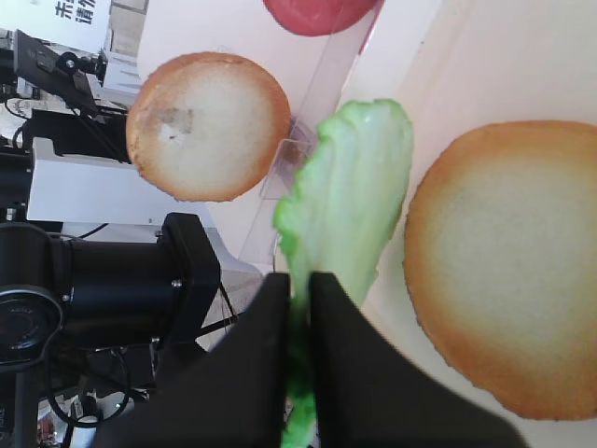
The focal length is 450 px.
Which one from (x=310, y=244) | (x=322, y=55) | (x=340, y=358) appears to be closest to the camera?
(x=340, y=358)

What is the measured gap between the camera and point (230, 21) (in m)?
0.394

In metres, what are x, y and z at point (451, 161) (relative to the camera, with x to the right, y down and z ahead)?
(0.059, -0.019, 0.178)

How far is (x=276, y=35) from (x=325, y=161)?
0.244 metres

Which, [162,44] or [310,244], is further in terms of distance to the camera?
[162,44]

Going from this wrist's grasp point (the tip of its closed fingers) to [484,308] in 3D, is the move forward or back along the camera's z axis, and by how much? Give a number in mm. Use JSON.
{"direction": "forward", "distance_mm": 41}

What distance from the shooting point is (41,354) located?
365 mm

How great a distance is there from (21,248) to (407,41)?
33.4 centimetres

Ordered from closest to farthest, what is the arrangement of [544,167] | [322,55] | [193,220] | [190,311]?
[544,167] < [322,55] < [190,311] < [193,220]

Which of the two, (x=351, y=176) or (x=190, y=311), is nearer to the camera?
(x=351, y=176)

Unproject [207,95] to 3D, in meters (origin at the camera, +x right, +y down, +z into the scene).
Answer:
(-0.052, -0.063, 0.253)

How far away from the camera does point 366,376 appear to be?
0.071 meters

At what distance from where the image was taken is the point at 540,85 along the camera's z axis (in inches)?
6.68

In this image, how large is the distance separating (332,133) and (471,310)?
0.092m

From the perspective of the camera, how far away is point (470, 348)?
0.549ft

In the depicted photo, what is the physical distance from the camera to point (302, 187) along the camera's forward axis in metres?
0.114

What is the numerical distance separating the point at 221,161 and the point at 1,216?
777mm

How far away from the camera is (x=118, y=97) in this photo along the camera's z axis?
1.162 m

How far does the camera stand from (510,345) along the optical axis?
0.509 feet

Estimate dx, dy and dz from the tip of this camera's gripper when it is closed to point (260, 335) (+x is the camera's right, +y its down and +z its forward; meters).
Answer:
(-0.007, -0.002, -0.037)

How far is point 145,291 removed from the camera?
40.1 centimetres

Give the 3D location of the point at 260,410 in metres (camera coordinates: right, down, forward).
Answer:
(-0.005, 0.026, 0.060)

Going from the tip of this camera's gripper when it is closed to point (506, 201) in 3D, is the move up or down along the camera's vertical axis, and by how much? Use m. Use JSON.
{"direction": "up", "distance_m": 0.028}

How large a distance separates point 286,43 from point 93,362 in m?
0.353

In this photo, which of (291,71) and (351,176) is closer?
(351,176)

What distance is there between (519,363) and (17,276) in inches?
13.46

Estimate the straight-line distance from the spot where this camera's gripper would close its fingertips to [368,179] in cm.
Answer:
4.0
